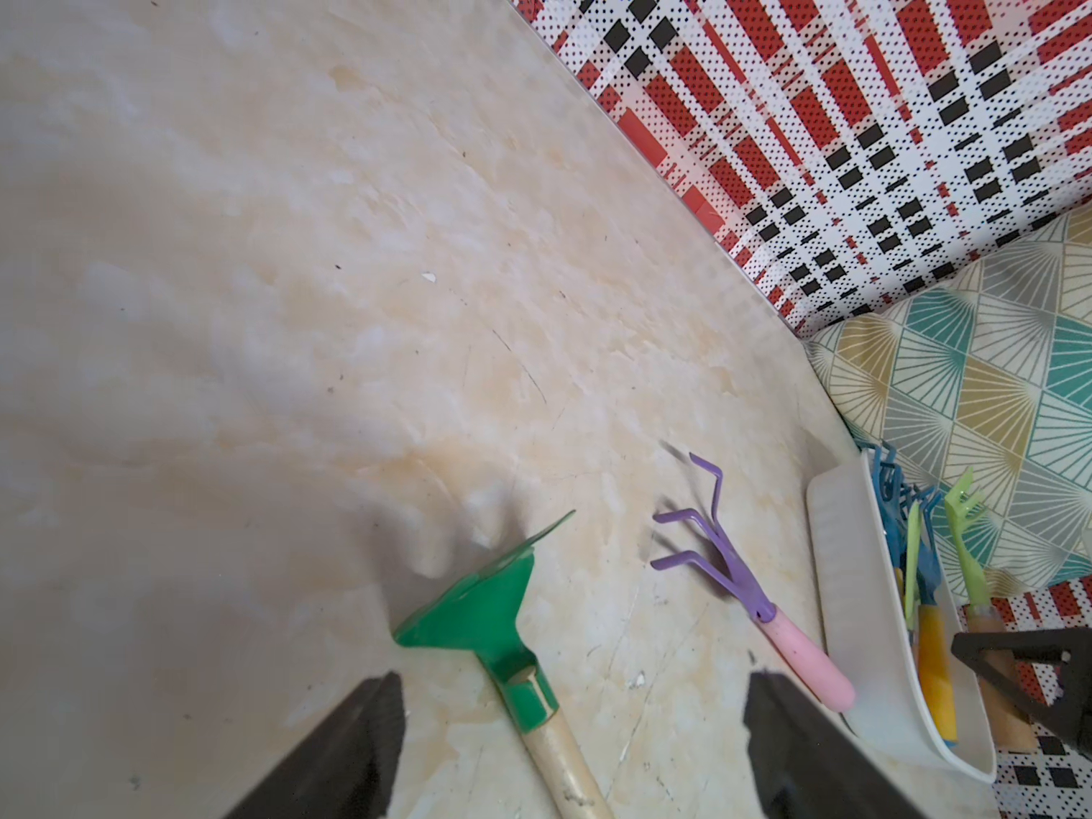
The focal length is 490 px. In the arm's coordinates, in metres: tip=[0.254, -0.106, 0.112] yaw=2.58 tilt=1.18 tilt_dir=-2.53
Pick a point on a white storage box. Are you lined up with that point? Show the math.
White storage box: at (860, 597)
Where the gripper would land if lowered vertically: (358, 717)
Gap right in the picture ~ 0.366 m
Gap up in the picture ~ 0.085 m
Picture right, in the arm's axes = (cos(yaw), sin(yaw)) = (cos(2.58), sin(2.58)) = (-0.846, 0.533)
Picture up, in the arm's axes = (-sin(yaw), cos(yaw)) = (-0.533, -0.846)
Move = gap right * picture right + gap up * picture up = 0.366 * (-0.846, 0.533) + 0.085 * (-0.533, -0.846) = (-0.355, 0.123) m
Goal = tip + move = (0.254, -0.106) + (-0.355, 0.123) = (-0.101, 0.017) m
Length of the move = sqrt((-0.355)**2 + 0.123**2) = 0.376 m
Lined up (within 0.02 m)? 0.376 >= 0.02, so no
